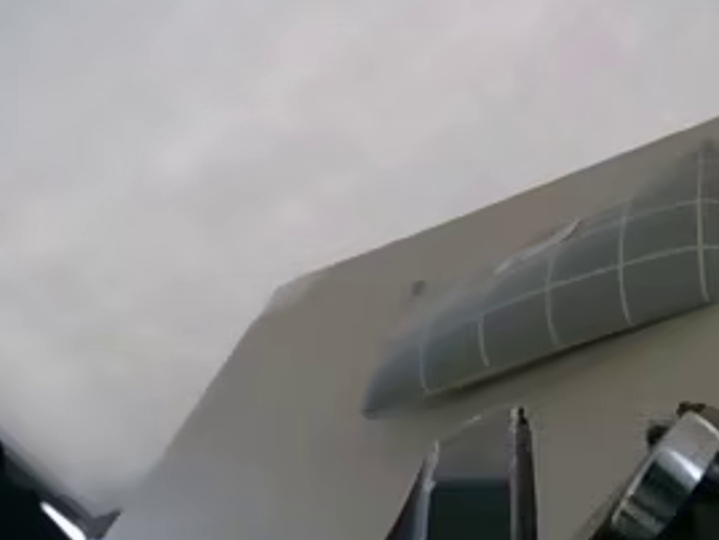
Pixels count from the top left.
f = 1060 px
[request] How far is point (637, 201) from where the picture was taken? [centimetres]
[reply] 53.3 cm.
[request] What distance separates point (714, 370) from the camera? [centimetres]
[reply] 43.8 cm.
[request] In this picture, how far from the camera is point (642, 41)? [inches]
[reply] 32.3 in.
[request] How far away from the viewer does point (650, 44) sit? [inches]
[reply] 32.2 in.
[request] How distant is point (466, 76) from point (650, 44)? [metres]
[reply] 0.169 m.
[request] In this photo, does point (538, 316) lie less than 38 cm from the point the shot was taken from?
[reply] Nope.
